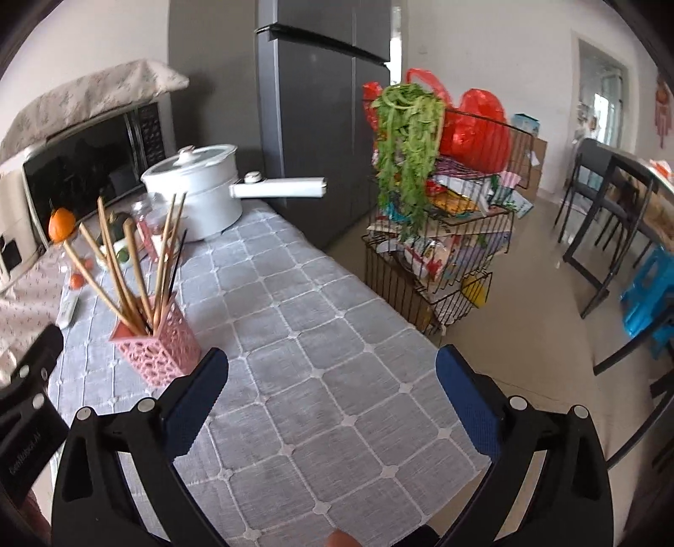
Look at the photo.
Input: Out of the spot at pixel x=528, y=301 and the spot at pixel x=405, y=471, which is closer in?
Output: The spot at pixel x=405, y=471.
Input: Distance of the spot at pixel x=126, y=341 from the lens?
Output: About 0.199 metres.
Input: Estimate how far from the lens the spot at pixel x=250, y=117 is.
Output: About 0.589 metres.
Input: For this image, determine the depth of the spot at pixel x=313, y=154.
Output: About 0.727 metres.
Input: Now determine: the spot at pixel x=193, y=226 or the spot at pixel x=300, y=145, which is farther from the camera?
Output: The spot at pixel x=300, y=145.
